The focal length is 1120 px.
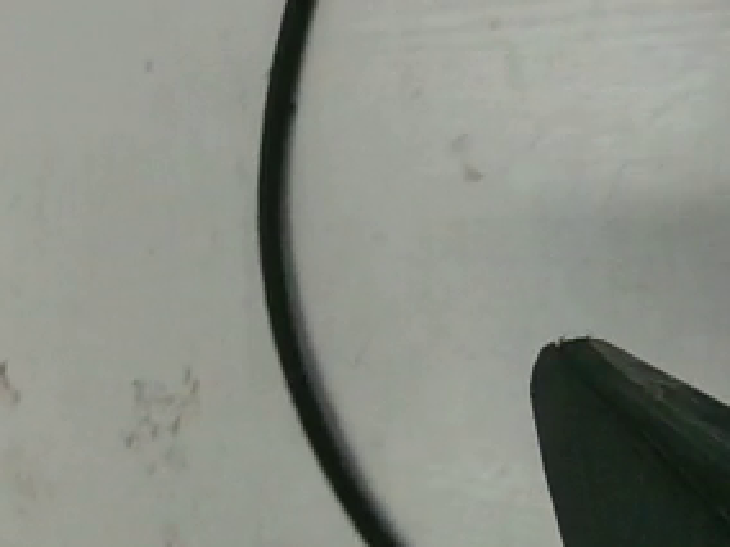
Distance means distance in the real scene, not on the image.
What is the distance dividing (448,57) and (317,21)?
0.038m

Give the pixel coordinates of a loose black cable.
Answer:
(286,114)

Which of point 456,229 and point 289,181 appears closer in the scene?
point 456,229

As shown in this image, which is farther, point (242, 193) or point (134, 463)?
point (134, 463)

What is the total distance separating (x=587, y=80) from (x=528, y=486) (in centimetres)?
10.1

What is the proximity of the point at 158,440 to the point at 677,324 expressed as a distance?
0.161m

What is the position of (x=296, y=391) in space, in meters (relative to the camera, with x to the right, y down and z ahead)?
(-0.020, 0.032, 0.310)

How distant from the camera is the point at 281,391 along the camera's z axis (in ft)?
1.040

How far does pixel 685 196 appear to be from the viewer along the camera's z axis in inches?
10.06

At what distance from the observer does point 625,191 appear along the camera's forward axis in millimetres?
261

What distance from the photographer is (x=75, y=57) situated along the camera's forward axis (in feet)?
1.088

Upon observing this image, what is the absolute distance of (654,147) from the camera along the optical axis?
0.257 meters

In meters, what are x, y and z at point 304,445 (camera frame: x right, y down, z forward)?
(-0.018, 0.048, 0.317)

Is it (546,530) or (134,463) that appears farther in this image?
(134,463)

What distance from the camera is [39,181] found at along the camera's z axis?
348 millimetres

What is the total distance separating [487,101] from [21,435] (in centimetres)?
20.1

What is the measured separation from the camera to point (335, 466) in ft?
1.019

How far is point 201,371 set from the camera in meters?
0.329
